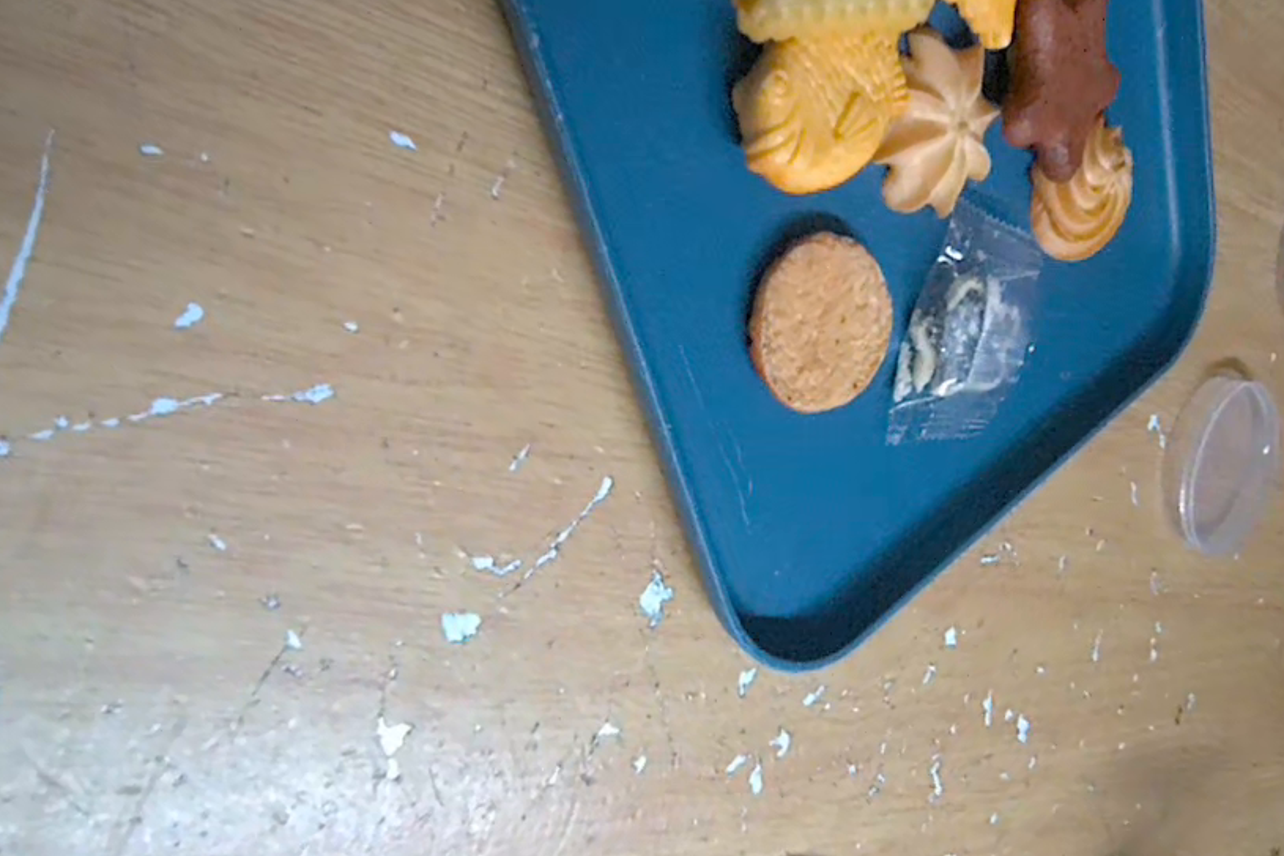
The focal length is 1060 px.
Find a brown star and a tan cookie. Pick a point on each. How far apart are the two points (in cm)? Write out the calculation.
Brown star: pixel (1059, 100), depth ≈ 28.5 cm
Tan cookie: pixel (816, 311), depth ≈ 26.1 cm
Difference across the image ≈ 8.8 cm
Depth difference = 28.5 − 26.1 = 2.4 cm
Total distance = √(difference across the image² + depth difference²) = √(8.8² + 2.4²) = 9.1 cm
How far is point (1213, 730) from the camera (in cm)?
48.1
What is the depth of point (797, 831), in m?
0.315
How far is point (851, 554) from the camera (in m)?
0.299
